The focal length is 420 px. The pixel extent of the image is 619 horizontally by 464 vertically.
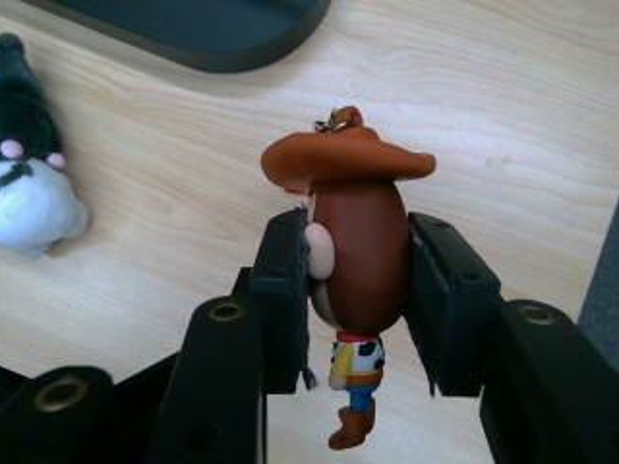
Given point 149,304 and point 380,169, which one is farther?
point 149,304

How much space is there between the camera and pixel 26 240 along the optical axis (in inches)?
9.57

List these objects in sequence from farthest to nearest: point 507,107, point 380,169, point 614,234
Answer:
point 614,234, point 507,107, point 380,169

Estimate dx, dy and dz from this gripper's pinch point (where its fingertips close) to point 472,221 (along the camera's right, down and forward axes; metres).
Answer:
(0.096, -0.013, 0.162)

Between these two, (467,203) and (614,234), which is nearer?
(467,203)

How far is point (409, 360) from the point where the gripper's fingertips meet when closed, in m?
0.184

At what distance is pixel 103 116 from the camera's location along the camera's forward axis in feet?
0.943

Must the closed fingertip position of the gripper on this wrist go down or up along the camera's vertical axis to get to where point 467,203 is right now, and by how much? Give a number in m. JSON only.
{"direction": "up", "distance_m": 0.025}

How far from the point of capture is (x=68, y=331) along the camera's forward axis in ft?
0.919

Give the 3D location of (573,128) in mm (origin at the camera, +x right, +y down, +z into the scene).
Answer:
(178, -70, 276)

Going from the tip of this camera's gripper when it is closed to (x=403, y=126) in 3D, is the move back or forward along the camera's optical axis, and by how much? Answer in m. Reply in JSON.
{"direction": "forward", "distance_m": 0.167}

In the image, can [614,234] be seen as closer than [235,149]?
No

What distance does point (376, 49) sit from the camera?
0.928 feet

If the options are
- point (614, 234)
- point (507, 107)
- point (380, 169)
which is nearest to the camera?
point (380, 169)

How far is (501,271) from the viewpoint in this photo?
272 millimetres

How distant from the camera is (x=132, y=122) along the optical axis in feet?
0.939

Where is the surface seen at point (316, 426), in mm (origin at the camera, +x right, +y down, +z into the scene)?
(5, 125, 271)

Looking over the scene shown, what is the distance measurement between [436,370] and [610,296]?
105.8cm

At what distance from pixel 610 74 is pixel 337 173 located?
288 mm

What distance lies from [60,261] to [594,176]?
36.0 centimetres

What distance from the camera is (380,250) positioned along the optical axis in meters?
0.090

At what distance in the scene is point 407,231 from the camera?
0.313 ft

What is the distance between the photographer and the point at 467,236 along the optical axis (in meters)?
0.274

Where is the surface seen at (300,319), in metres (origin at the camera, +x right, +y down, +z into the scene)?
(-0.002, 0.017, 0.082)

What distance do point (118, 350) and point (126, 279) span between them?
47 mm

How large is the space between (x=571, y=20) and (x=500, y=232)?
0.155m

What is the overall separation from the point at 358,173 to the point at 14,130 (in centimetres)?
24.5
